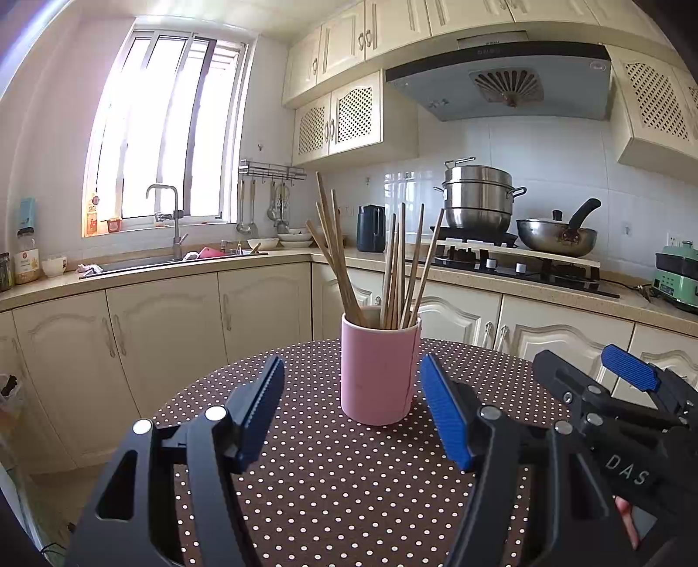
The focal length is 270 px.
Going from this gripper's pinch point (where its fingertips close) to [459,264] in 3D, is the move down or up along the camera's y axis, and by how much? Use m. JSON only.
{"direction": "up", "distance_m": 0.133}

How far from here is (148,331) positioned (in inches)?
28.06

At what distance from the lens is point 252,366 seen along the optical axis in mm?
374

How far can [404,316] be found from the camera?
28.9 centimetres

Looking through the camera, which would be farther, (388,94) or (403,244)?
(388,94)

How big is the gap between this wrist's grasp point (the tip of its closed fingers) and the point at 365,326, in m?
0.160

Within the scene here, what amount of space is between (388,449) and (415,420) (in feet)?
0.181

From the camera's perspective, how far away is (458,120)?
1124mm

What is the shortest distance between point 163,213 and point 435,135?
1555 mm

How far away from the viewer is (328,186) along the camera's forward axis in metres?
1.845

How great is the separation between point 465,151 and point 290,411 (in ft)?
4.549

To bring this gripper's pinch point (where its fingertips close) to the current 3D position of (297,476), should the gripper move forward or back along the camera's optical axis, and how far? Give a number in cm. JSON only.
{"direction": "forward", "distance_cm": 5.6}

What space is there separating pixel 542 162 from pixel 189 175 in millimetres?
1861

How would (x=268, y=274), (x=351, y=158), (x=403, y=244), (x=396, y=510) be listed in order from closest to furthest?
(x=396, y=510) → (x=403, y=244) → (x=268, y=274) → (x=351, y=158)

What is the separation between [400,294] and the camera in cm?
30.2

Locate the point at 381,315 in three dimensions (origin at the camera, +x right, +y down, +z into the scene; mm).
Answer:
(34, 27, 303)

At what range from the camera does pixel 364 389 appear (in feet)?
0.831

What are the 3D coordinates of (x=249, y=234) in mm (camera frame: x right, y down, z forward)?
(-608, -339, 1503)

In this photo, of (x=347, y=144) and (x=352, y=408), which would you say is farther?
(x=347, y=144)

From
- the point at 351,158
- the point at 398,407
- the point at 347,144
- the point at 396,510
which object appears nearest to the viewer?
the point at 396,510

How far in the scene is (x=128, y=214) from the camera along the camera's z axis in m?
1.046

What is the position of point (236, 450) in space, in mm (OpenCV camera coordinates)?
(-33, 46, 62)

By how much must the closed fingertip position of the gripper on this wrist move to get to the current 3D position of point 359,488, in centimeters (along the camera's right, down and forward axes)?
(0.7, 12.7, 4.6)

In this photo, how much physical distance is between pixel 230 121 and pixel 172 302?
1.260 metres

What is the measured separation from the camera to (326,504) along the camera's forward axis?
0.524 feet

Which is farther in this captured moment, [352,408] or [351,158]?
[351,158]

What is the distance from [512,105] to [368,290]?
1.012m
